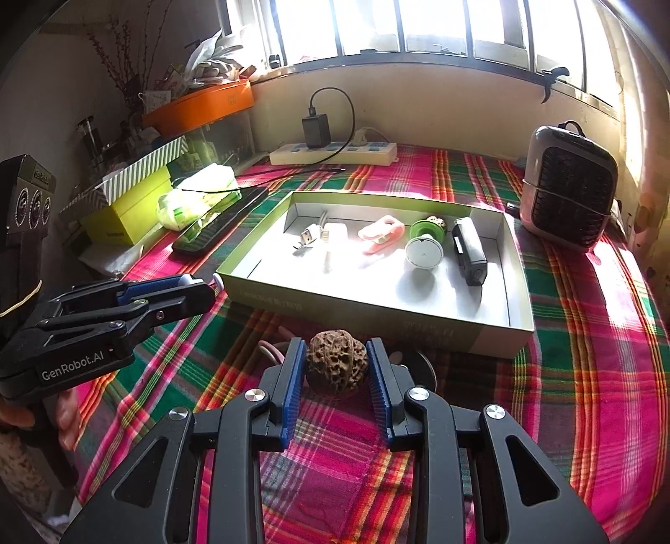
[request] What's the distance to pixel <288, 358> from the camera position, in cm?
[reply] Close to 10.0 cm.
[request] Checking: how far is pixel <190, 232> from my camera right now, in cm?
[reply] 32.8 cm.
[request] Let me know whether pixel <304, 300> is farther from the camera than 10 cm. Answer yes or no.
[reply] yes
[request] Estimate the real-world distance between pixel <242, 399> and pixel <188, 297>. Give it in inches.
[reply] Roughly 3.3 in.
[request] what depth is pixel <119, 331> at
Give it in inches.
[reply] Depth: 3.0 in.
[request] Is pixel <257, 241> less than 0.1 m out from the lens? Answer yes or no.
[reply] no
